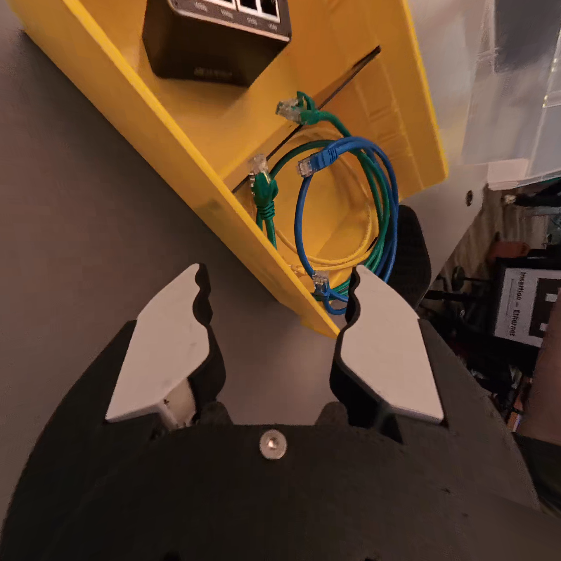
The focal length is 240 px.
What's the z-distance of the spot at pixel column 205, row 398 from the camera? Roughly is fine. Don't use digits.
seven centimetres
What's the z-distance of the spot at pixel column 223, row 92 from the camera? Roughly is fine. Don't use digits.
twenty centimetres
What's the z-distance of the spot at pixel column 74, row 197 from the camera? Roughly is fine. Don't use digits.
sixteen centimetres
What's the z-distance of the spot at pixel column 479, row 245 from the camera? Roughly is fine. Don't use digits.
two hundred fifty-four centimetres
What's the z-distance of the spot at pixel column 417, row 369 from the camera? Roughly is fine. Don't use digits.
seven centimetres
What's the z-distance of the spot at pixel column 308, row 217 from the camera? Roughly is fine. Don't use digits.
twenty-eight centimetres
